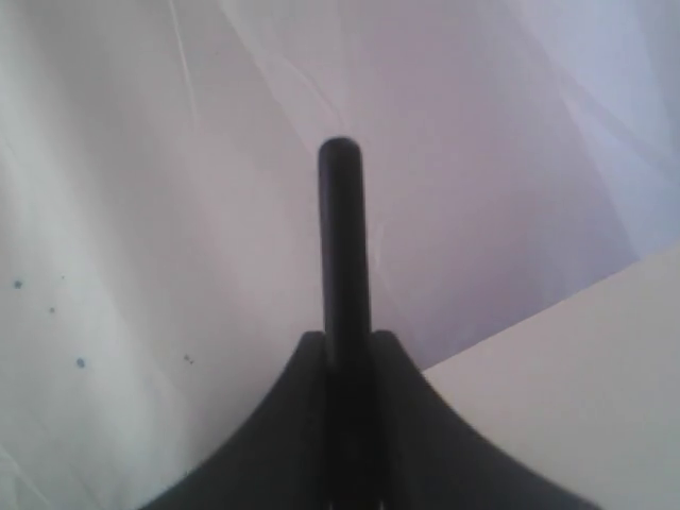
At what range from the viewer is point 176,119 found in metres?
0.512

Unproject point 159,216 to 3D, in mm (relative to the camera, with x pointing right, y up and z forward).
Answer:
(-183, 17, 537)

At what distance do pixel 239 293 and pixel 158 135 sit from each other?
0.181 m

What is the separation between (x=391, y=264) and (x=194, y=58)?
28.3 cm

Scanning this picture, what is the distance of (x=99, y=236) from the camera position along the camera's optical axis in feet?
1.774

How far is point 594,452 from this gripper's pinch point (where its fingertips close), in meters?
0.286

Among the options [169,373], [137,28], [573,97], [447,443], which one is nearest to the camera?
[447,443]

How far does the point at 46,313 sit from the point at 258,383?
23.7cm

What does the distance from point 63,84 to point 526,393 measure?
1.610ft

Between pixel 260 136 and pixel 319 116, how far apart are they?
6.1 cm

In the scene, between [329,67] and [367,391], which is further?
[329,67]

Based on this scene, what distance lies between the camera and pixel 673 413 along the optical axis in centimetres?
33.0

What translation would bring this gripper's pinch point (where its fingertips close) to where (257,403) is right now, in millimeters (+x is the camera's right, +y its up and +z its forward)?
(-94, -160, 477)

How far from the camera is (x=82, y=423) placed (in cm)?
59.5

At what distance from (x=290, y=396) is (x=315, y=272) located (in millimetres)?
470

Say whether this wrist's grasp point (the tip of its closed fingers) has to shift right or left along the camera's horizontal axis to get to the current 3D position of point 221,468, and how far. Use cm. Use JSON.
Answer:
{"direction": "left", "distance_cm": 1.7}

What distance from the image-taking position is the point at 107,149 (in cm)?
51.7

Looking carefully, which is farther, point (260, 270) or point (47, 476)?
point (47, 476)

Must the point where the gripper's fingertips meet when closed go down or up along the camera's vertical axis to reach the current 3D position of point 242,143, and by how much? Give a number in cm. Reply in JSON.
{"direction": "up", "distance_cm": 12.2}

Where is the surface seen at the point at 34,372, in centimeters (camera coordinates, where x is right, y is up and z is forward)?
(-33.3, -15.3, 57.8)

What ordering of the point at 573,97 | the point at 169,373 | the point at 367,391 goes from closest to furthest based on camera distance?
the point at 367,391
the point at 573,97
the point at 169,373

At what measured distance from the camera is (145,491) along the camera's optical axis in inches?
24.38

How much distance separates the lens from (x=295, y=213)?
541 mm

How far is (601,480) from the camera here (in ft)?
1.027

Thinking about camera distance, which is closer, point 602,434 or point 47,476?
point 602,434

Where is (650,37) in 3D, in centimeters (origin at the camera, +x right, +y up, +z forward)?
(31.1, 19.5, 52.7)

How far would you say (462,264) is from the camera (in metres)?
0.566
